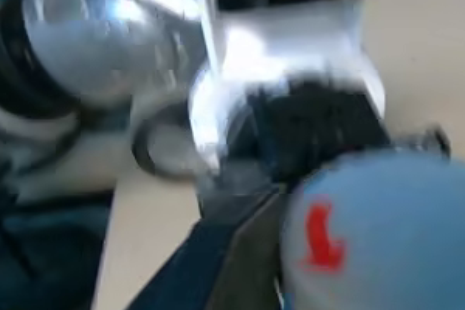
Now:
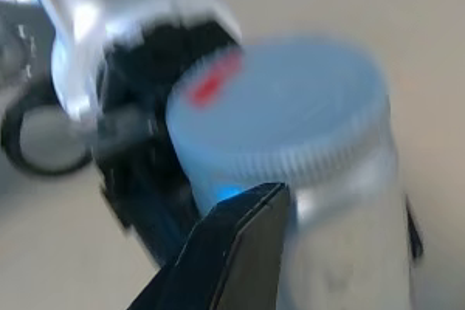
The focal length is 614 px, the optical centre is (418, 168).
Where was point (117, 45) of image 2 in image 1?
[260, 90]
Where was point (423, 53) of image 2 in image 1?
out of view
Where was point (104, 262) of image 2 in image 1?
hidden
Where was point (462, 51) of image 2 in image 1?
out of view
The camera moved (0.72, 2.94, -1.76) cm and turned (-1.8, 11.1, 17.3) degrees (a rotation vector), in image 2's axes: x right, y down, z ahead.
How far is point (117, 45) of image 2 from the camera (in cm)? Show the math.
Same point in image 1: (260, 90)
Lens distortion: small
With the camera's turn undone = (260, 90) rotated by (1.8, -11.1, -17.3) degrees = (105, 137)
Parallax in y = 137 - 45 = 92 px
Pixels from centre = 137 - 168 = -31 px
Depth = (focal length · move down - pixels from centre · move ahead) / parallax = (614 · 2.94 - (-31) · (-1.76)) / 92 = (1805.16 - 54.56) / 92 = 1750.6 / 92 = 19.0 cm
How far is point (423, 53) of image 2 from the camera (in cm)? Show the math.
Same point in image 1: out of view, so can't triangulate
Estimated depth ≈ 45.9 cm
